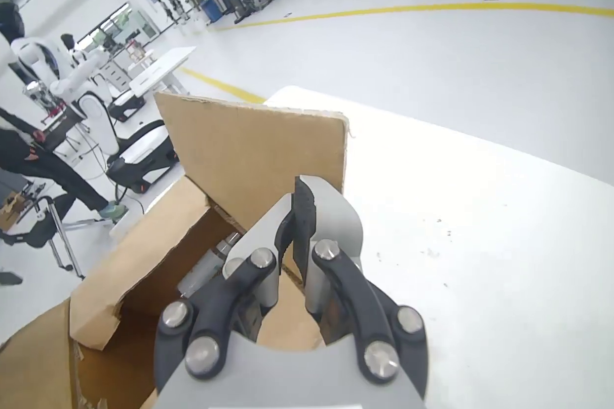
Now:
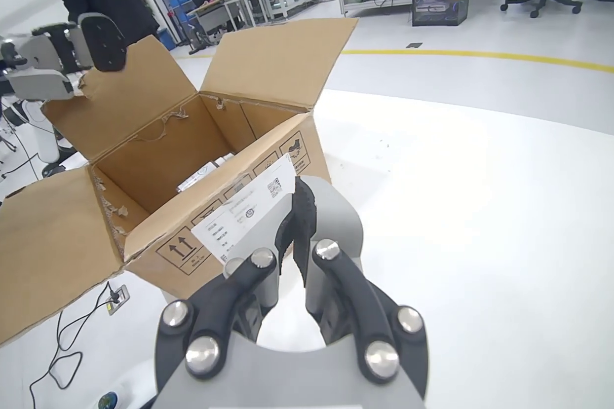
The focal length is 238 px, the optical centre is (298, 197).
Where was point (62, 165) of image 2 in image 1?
[122, 156]
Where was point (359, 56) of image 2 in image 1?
[421, 13]
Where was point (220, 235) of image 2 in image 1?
out of view
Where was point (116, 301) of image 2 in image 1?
hidden
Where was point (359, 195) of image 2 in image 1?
hidden
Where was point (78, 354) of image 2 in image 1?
hidden
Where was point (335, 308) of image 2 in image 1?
on the gripper
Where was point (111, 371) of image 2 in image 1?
hidden
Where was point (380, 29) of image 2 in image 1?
out of view
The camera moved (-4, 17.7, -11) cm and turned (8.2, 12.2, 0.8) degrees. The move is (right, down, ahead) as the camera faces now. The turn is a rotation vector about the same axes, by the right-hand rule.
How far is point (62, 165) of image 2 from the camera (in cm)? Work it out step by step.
In image 1: (122, 156)
Lens distortion: too large to triangulate
Depth by eye: about 177.2 cm
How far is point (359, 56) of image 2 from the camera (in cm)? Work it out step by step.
In image 1: (421, 13)
Lens distortion: too large to triangulate
Depth by eye: about 222.0 cm
